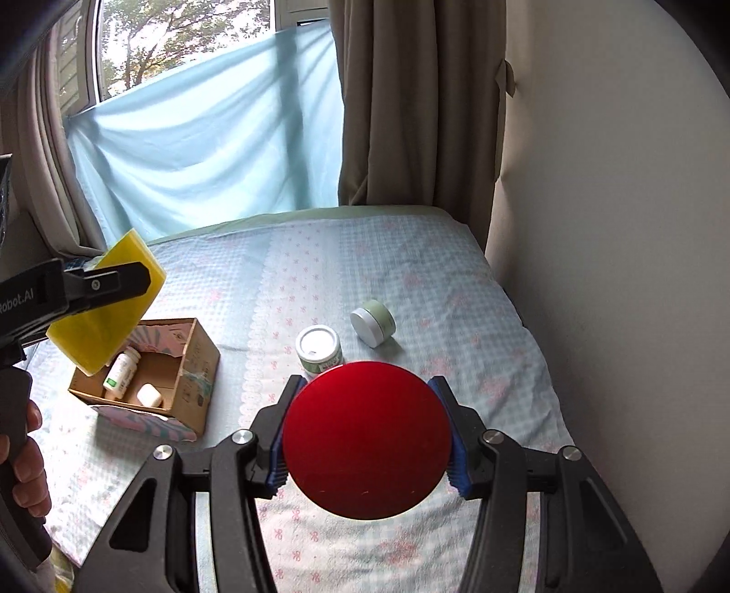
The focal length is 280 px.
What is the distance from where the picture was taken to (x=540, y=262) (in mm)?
596

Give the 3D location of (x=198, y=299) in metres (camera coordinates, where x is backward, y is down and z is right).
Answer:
(-0.559, -0.026, -0.378)

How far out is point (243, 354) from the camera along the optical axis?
46.1 cm

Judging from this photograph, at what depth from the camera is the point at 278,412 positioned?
0.090m

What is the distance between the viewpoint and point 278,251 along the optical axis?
0.652 meters

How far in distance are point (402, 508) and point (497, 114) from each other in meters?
0.850

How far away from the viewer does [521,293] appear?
2.288 feet

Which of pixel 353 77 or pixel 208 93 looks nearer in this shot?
pixel 353 77

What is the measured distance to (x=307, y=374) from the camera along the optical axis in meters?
0.438

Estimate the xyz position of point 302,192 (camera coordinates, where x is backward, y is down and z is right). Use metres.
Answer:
(-0.974, -0.446, -0.235)

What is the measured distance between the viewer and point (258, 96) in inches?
26.98

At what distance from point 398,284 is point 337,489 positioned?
1.642ft

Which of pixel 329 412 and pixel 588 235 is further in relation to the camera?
pixel 588 235

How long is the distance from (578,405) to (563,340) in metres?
0.155

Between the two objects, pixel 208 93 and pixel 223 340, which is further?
pixel 208 93

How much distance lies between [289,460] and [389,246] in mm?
605

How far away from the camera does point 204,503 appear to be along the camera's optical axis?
0.280m

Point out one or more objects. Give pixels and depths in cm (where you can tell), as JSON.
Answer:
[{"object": "round red tin", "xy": [365, 410], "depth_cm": 8.2}, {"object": "blue cloth", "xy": [205, 136], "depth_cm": 74.6}, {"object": "wall", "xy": [615, 227]}, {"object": "checked bedsheet", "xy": [410, 255], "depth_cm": 61.9}, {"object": "white-lidded jar", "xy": [319, 349], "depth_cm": 40.8}, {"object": "pale green jar", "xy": [374, 321], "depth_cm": 42.3}]
